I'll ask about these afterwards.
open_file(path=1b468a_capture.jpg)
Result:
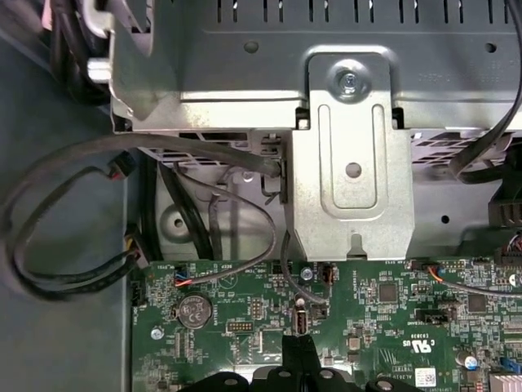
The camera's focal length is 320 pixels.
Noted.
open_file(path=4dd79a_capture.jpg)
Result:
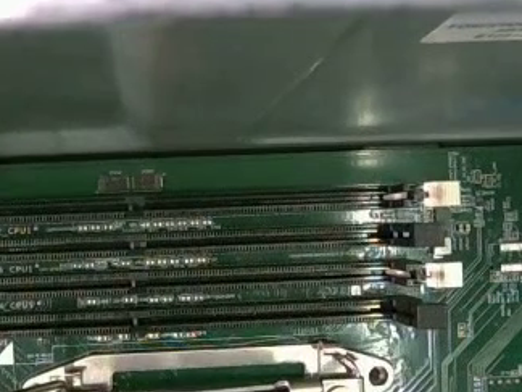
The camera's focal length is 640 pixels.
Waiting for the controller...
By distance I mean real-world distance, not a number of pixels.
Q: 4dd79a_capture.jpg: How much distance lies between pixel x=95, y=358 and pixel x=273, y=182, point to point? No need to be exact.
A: The distance is about 7 cm.
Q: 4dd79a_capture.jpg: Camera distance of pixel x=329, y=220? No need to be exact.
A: Pixel x=329, y=220 sits about 18 cm away.
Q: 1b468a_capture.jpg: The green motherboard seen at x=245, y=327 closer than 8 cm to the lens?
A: no
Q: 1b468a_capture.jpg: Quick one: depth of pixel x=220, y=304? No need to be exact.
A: Around 20 cm.
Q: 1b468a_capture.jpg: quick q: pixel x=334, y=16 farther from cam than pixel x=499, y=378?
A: no
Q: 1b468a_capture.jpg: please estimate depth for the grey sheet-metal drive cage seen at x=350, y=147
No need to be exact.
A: I'd say 13 cm.
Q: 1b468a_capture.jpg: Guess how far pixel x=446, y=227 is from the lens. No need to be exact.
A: Its depth is about 22 cm.
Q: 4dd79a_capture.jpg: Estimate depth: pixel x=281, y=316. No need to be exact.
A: I'd estimate 18 cm.
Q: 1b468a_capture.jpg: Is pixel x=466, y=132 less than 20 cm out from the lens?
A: yes
